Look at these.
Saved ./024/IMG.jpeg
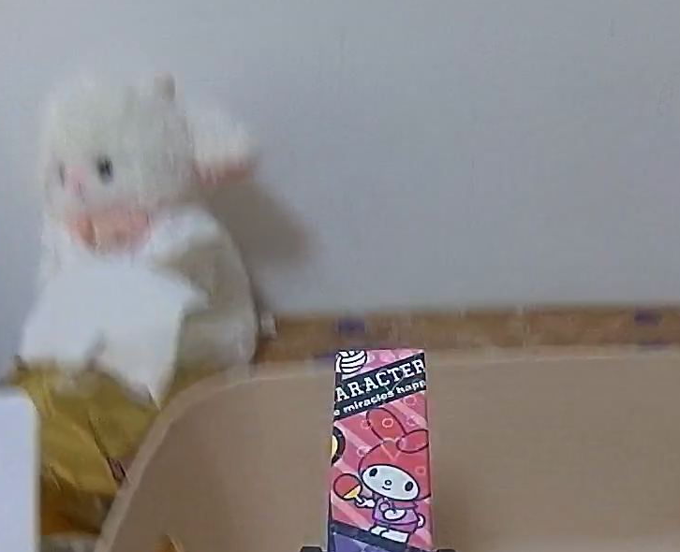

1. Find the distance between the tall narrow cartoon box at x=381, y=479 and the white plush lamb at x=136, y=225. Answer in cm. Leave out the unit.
33.4
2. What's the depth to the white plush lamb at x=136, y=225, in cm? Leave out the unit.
43.9
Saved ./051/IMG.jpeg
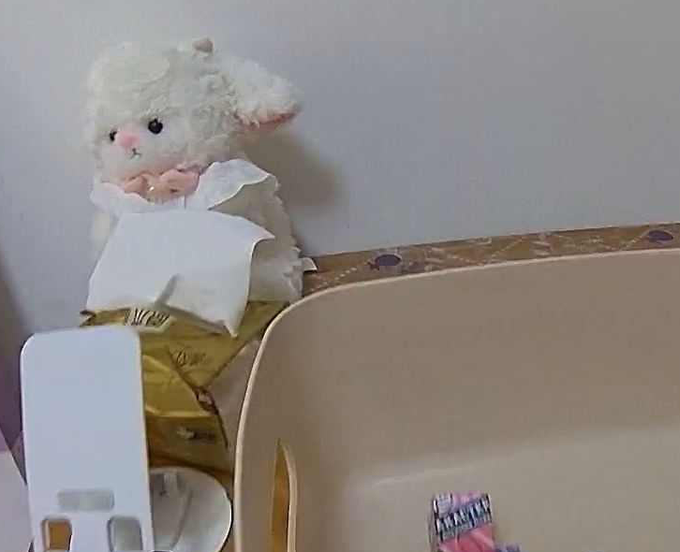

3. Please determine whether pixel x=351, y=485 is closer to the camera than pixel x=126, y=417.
no
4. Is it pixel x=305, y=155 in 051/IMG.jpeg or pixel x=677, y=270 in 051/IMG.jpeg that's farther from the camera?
pixel x=305, y=155 in 051/IMG.jpeg
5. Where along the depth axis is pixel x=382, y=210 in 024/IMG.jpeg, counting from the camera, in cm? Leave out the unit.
55.4
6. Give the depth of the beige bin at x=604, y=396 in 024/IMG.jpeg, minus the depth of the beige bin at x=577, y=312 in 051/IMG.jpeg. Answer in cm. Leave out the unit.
-4.5
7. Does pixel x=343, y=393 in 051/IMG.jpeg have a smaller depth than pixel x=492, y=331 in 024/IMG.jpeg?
yes
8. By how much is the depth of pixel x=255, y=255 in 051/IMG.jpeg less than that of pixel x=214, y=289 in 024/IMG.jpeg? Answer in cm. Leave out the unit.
6.4
